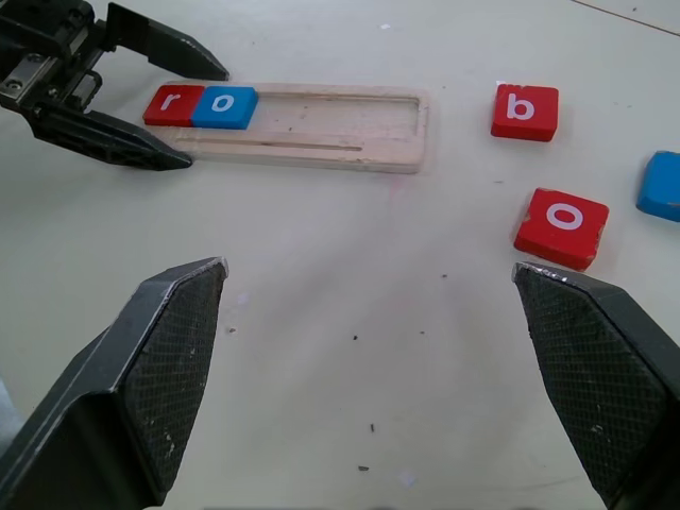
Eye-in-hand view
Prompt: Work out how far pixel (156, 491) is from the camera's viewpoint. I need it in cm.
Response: 6.5 cm

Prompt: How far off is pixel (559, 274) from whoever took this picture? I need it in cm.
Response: 8.7 cm

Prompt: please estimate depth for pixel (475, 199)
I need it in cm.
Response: 19.5 cm

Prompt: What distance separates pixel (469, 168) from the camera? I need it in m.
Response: 0.206 m

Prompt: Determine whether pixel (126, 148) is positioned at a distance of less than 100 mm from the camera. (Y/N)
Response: N

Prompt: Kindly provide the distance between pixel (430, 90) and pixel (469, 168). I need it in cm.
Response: 6.1 cm

